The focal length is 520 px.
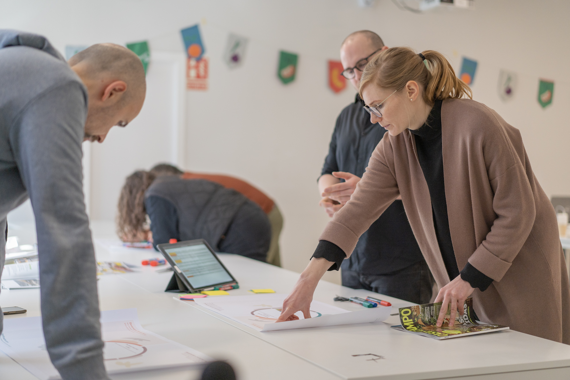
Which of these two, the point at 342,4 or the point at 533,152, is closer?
the point at 342,4

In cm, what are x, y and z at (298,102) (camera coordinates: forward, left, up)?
(425, -11, 72)

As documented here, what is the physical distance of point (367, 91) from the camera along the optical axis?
138 centimetres

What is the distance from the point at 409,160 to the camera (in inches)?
56.4

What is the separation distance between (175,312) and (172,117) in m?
2.80

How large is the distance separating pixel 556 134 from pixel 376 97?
4751 mm

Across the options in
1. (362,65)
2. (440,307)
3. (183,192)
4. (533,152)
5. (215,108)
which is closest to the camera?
(440,307)

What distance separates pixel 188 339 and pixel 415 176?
0.74 m

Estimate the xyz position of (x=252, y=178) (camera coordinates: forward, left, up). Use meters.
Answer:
(4.15, 0.26, 0.10)

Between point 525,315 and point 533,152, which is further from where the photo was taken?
point 533,152

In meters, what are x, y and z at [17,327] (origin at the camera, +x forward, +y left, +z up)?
(1.17, 0.60, -0.31)

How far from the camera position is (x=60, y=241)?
2.25 feet

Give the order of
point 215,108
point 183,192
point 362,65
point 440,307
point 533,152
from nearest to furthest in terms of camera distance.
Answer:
point 440,307, point 362,65, point 183,192, point 215,108, point 533,152

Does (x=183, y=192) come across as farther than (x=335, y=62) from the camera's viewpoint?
No

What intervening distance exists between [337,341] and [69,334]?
600 mm

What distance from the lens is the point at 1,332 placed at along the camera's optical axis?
1.00 meters

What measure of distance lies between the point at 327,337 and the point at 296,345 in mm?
98

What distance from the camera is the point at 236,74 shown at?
13.3ft

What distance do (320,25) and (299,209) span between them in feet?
4.98

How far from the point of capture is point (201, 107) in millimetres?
3983

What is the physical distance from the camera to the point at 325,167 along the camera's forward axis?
2260 millimetres

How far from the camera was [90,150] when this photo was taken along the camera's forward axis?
12.2 ft

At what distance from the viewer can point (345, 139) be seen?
2113mm
